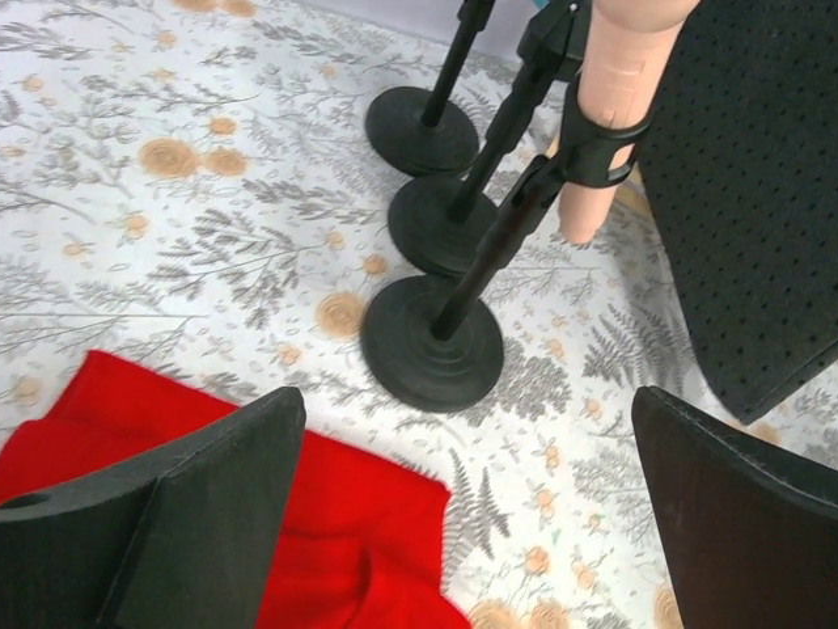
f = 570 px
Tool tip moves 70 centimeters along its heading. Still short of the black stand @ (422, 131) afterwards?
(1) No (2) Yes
1
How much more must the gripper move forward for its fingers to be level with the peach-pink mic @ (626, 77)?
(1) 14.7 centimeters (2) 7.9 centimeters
1
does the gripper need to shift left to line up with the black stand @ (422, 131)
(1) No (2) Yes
2
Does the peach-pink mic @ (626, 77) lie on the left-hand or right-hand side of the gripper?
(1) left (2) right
2
